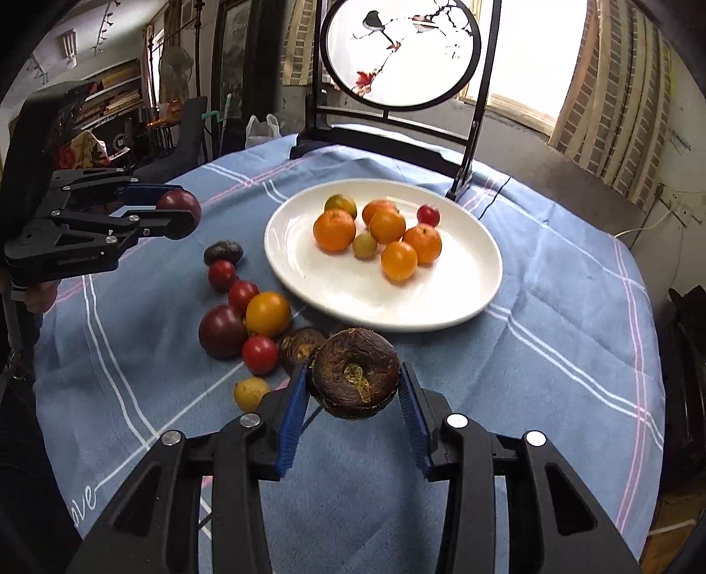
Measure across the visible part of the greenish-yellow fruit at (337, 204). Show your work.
True size ≈ 3.8 cm
Edges: (326, 201), (357, 210)
Apparent size = √((357 - 326)² + (210 - 201)²) = 32 px
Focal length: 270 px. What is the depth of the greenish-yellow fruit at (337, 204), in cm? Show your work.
Distance = focal length × true size / apparent size = 270 × 3.8 / 32 = 32.1 cm
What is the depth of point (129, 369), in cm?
17.4
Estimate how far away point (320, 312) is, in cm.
24.1
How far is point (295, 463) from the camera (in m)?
0.15
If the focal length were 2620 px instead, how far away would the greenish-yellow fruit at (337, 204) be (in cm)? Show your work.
Distance = focal length × true size / apparent size = 2620 × 3.8 / 32 = 311.1 cm
